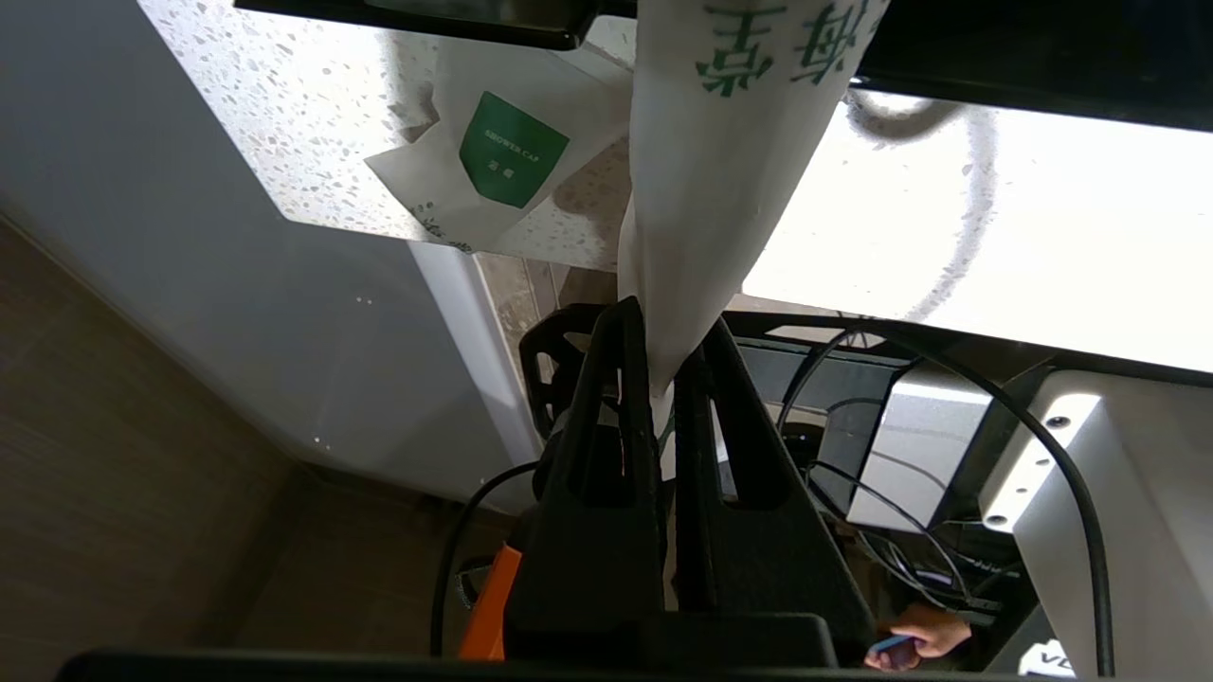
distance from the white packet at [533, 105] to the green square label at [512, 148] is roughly 1.4cm
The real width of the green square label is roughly 2.8cm.
